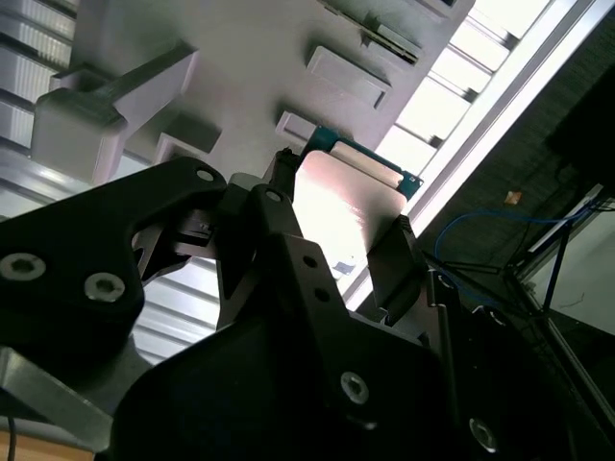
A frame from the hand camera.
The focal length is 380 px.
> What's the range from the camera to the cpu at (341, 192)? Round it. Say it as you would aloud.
Fifteen centimetres.
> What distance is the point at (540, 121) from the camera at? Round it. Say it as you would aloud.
One hundred eleven centimetres.
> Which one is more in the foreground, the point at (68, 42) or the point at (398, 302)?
The point at (398, 302).
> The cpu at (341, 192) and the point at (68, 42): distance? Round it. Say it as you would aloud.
Twenty-three centimetres.
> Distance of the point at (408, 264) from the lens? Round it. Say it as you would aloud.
Thirteen centimetres.
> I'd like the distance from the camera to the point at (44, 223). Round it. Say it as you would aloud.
Seven centimetres.
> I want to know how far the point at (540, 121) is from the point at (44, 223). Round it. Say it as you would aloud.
One hundred thirty-one centimetres.
